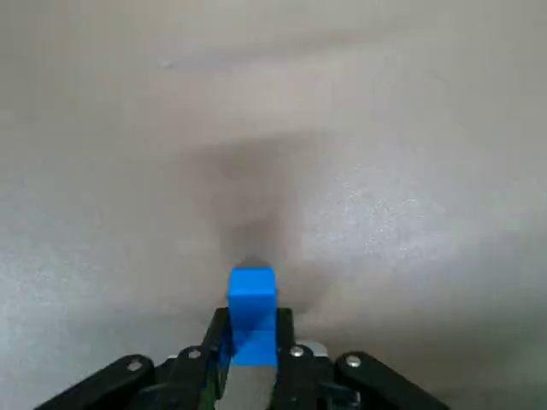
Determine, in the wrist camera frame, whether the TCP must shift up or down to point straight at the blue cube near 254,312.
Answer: Up
